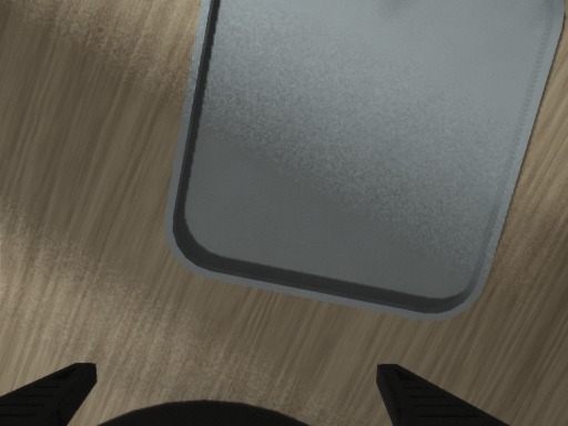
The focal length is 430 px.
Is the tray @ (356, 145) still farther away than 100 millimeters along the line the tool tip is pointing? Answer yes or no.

yes

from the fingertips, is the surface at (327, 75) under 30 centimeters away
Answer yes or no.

yes

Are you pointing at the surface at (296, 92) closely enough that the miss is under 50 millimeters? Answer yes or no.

no

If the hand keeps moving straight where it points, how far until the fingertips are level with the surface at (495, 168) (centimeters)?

18 centimeters.

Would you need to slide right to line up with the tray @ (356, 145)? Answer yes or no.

yes

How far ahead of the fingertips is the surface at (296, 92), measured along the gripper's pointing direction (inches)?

Looks like 7 inches.

